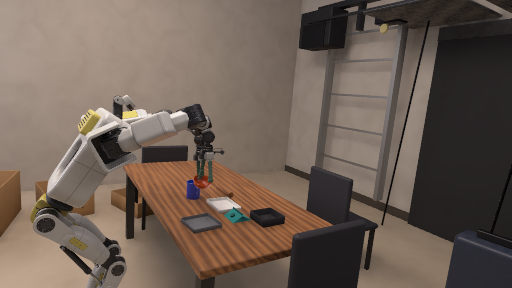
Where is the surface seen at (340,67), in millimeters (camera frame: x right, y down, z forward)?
(1384, -1253, 5087)

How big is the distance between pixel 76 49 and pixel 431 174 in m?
4.814

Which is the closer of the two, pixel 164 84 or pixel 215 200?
pixel 215 200

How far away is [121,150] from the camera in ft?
4.682

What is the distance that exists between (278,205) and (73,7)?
12.468ft

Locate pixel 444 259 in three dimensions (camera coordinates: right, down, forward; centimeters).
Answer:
(192.9, 118.2, 317.8)

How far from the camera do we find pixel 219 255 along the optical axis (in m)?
1.487

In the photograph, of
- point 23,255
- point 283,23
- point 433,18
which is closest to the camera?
point 23,255

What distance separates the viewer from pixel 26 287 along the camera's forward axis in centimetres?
224.9

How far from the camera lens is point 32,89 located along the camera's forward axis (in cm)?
394.7

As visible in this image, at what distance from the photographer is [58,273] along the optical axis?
243.9 centimetres

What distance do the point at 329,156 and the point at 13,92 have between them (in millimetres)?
4440

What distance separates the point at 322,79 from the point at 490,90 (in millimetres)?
2603

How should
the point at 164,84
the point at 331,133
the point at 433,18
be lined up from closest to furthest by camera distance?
the point at 433,18 < the point at 164,84 < the point at 331,133

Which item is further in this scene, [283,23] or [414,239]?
[283,23]

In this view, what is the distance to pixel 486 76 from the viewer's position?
328.2 cm

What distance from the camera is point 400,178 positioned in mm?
4222

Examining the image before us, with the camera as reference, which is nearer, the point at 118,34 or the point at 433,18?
the point at 433,18

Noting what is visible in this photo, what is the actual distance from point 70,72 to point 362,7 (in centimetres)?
404.1

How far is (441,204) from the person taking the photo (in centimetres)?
369.4

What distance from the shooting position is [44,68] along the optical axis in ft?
13.034

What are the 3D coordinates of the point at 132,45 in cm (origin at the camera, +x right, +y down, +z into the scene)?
(-177.5, -141.6, 446.4)

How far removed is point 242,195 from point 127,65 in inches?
123.23
